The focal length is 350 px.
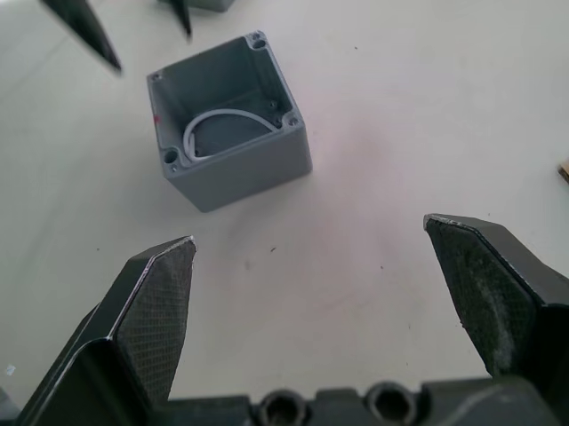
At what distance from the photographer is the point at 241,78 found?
0.708 feet

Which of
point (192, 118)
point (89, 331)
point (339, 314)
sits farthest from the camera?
point (192, 118)

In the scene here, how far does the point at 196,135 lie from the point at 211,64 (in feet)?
0.146

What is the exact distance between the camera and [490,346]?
0.239 feet

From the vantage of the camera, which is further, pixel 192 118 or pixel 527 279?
pixel 192 118

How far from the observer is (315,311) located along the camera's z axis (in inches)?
6.58

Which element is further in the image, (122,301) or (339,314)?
(339,314)

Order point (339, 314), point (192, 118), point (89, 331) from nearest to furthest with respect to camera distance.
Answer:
point (89, 331), point (339, 314), point (192, 118)

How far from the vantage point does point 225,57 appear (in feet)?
0.664

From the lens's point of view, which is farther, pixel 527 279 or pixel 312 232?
pixel 312 232

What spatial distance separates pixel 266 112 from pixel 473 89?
128mm

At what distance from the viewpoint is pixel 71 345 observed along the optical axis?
0.060 meters

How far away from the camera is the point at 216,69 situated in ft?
0.678

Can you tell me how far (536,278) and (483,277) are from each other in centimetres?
1.2

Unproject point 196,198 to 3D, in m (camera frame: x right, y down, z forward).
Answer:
(-0.049, -0.007, 0.186)

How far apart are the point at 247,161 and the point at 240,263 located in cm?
5.6

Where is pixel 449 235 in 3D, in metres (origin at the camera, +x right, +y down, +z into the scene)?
(0.043, 0.006, 0.091)

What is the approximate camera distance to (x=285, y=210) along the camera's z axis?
0.199 m

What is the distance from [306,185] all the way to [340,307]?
73mm

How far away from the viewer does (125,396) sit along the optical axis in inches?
2.49

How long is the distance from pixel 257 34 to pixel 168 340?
0.175m

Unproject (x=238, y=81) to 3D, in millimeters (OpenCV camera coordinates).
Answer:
(-30, -83, 217)

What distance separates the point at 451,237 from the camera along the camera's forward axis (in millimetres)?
90
